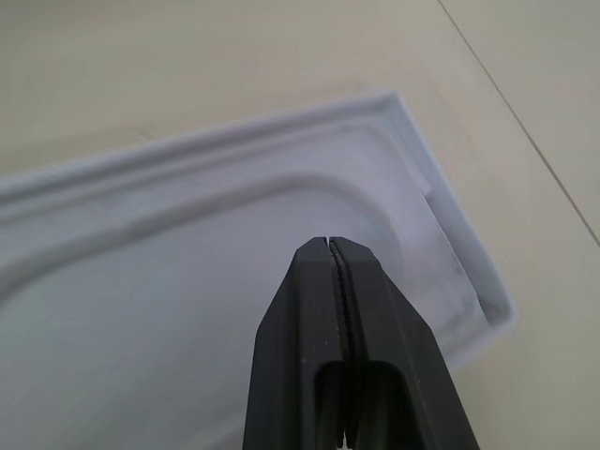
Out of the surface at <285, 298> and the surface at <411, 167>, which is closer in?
surface at <285, 298>
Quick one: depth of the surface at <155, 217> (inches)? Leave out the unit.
4.2
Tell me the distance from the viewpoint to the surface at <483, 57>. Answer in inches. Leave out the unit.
8.0
